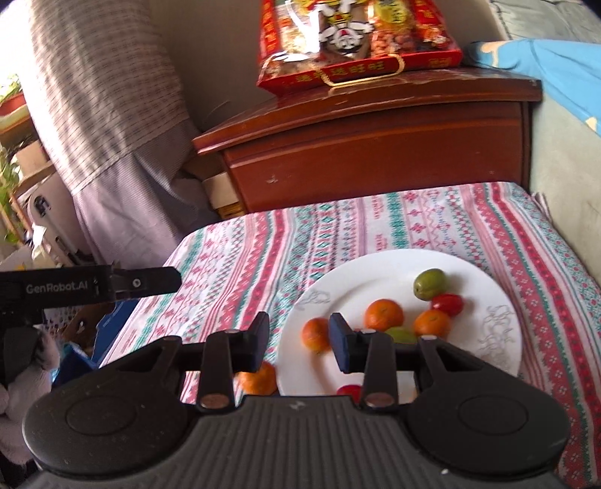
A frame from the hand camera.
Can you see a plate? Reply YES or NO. YES
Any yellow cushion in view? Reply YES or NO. NO
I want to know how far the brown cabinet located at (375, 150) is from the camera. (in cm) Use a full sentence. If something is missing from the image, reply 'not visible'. Judging by eye, the brown cabinet located at (375, 150) is 33.5 centimetres from the camera.
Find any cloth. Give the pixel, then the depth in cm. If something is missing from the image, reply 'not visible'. (413, 214), 33.5 centimetres
